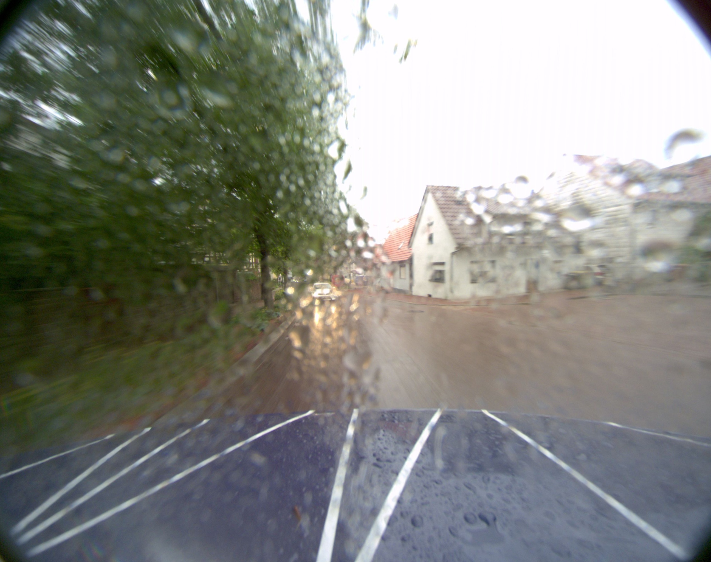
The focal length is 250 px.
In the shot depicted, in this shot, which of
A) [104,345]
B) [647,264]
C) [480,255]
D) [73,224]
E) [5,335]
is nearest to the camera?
[5,335]

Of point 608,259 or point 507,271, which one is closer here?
point 507,271

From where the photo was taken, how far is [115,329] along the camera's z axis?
22.1 ft

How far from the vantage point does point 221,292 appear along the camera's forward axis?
18.6 m

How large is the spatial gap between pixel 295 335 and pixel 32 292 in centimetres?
706

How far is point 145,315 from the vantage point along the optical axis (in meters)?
7.44

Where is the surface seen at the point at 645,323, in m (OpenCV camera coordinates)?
(8.61, 1.19, 7.44)

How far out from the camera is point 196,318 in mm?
10546

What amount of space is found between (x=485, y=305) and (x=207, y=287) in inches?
531

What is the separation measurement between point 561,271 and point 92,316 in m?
21.7

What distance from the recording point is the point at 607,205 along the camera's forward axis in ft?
56.9

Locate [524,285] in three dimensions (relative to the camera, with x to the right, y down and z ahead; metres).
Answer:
(9.84, 0.10, 14.62)

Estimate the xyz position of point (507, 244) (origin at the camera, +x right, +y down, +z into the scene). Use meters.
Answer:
(8.15, -2.11, 13.49)

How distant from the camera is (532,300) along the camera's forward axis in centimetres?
1313

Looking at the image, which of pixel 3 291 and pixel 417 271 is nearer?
pixel 3 291

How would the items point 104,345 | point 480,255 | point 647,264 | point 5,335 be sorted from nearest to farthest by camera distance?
point 5,335 → point 104,345 → point 480,255 → point 647,264

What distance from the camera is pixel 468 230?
13.8m

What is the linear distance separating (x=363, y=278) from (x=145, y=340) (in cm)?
4551

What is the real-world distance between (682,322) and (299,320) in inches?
509

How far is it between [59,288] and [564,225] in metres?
23.1

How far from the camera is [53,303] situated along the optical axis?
16.6 feet

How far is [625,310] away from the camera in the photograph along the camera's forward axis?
973cm

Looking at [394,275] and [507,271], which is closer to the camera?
[507,271]
